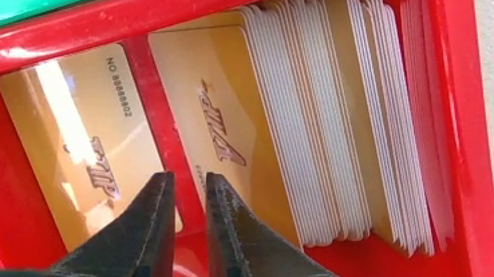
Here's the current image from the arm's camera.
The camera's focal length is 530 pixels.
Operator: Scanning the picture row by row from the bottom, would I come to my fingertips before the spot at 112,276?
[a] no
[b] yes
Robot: [a] no
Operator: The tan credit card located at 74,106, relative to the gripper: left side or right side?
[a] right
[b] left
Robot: [b] left
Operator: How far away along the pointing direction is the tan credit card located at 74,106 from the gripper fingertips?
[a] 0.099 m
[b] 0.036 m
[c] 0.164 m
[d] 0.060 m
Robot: [d] 0.060 m
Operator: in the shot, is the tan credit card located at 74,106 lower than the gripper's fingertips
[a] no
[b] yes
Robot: [a] no
